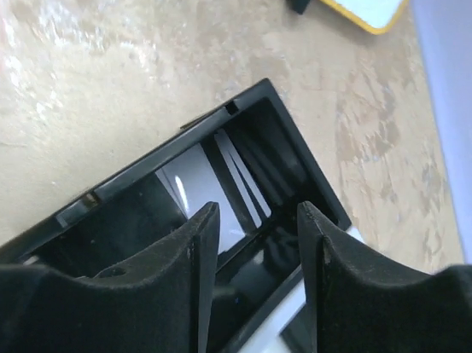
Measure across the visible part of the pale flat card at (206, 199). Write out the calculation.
Physical size ≈ 3.6 cm
Edges: (184, 215), (222, 189)
Apparent size = √((222 - 184)² + (215 - 189)²) = 46 px
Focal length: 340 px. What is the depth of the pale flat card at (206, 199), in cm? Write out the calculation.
Depth = focal length × physical size / apparent size = 340 × 3.6 / 46 = 26.6 cm
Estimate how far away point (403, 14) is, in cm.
40.4
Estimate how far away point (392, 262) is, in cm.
8.1
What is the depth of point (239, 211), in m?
0.274
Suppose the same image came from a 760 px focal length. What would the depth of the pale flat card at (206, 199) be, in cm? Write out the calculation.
Depth = focal length × physical size / apparent size = 760 × 3.6 / 46 = 59.5 cm
